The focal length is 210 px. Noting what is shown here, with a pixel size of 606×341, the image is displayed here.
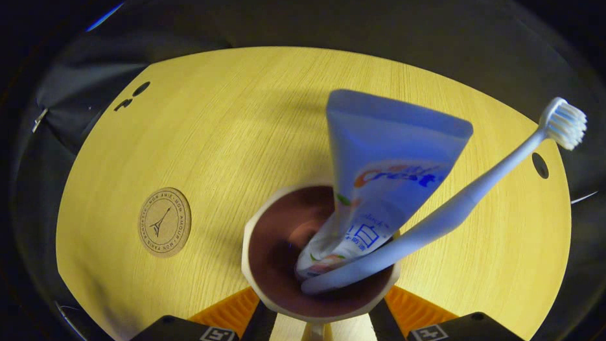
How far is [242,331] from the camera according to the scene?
0.066 metres

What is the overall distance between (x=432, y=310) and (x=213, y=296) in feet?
0.636

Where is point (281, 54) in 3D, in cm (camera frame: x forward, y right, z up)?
(31.2, -4.1, 23.2)

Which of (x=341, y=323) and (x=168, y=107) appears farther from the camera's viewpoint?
(x=168, y=107)

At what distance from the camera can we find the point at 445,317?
0.060 metres

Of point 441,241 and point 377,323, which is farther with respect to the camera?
point 441,241

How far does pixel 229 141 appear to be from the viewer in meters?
0.236

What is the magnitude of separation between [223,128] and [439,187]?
266 millimetres

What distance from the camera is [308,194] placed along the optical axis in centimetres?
10.9

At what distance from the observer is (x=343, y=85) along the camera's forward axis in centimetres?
26.2

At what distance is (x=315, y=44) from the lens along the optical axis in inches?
11.63

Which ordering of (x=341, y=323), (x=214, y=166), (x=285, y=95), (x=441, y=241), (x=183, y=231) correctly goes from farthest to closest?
(x=285, y=95), (x=214, y=166), (x=183, y=231), (x=441, y=241), (x=341, y=323)

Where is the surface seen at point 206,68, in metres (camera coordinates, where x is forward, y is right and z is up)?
(0.324, -0.187, 0.226)

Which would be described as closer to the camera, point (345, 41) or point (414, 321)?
point (414, 321)

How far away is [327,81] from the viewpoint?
269 millimetres

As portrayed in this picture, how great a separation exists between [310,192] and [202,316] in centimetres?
9.9

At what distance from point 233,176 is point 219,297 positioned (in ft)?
0.476

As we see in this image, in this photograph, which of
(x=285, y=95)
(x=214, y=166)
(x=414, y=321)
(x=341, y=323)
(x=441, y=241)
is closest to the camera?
(x=414, y=321)

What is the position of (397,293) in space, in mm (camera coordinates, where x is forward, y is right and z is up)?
(100, 59, -87)

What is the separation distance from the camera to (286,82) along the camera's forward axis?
274 millimetres

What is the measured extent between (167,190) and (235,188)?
9.7cm

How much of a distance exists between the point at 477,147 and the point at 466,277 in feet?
0.617

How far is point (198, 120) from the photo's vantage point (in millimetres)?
259
